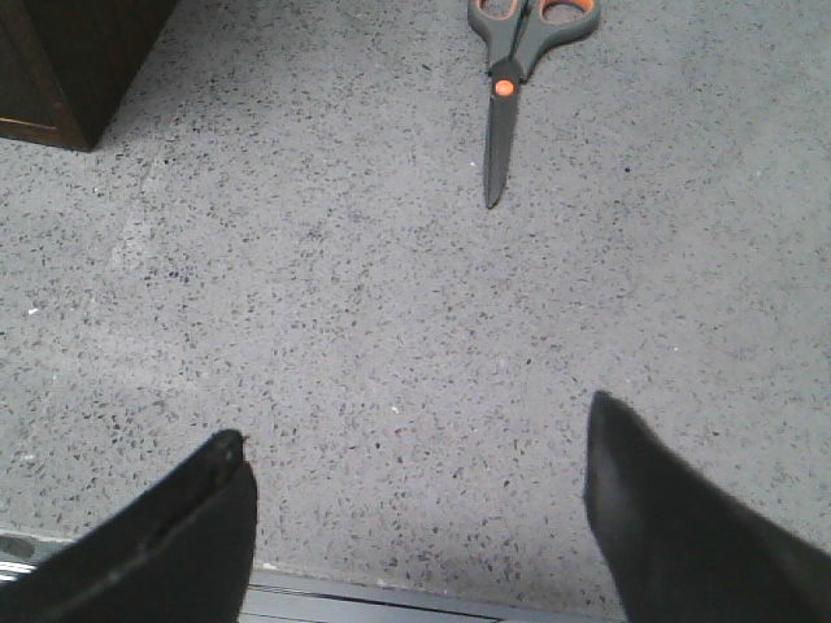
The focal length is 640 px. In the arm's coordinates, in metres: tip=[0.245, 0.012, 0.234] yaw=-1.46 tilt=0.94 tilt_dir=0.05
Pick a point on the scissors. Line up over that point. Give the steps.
Scissors: at (517, 38)
Spot straight below the gripper: (398, 591)
Error right in the image ≈ 0.069 m
Error up in the image ≈ 0.297 m
Image right, in the arm's axes = (cos(yaw), sin(yaw)) = (cos(-1.46), sin(-1.46)) = (0.111, -0.994)
Image up, in the arm's axes = (-sin(yaw), cos(yaw)) = (0.994, 0.111)
Move = error right * image right + error up * image up = 0.069 * (0.111, -0.994) + 0.297 * (0.994, 0.111) = (0.303, -0.036) m
New position = tip + move = (0.245, 0.012) + (0.303, -0.036) = (0.548, -0.024) m
Length of the move = sqrt(0.303^2 + (-0.036)^2) = 0.305 m
Lined up before the move (within 0.02 m)? 0.305 >= 0.02, so no
